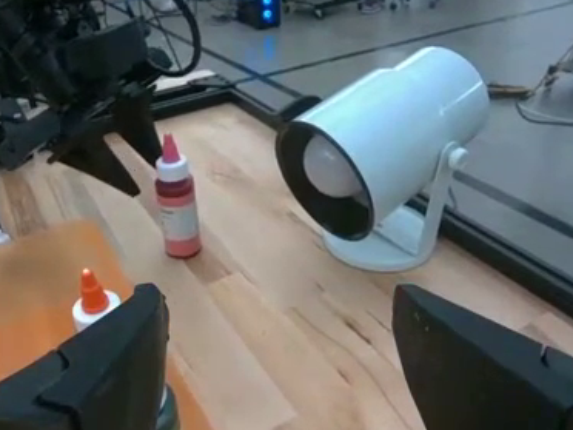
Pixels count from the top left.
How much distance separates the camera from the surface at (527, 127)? 2810 mm
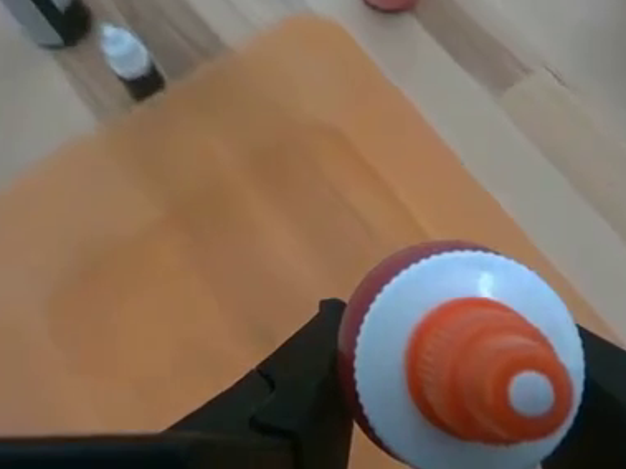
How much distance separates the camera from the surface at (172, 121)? 291 mm
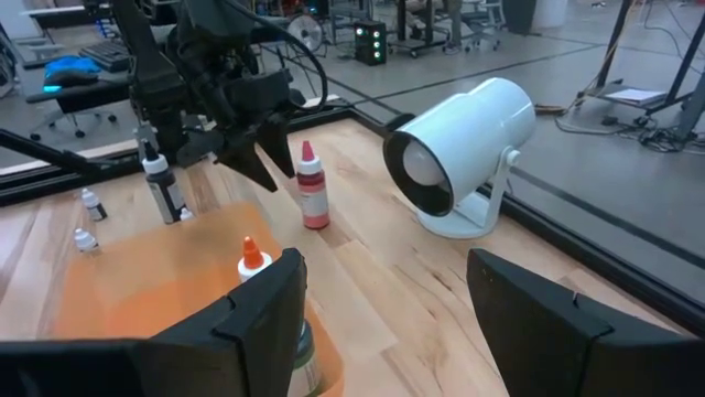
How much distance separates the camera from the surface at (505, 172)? 392 mm
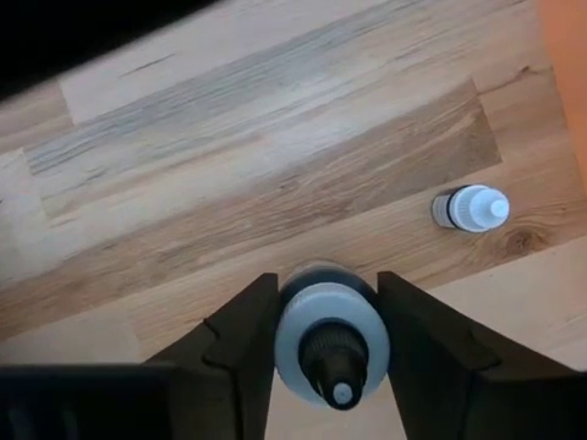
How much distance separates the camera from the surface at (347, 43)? 183 mm
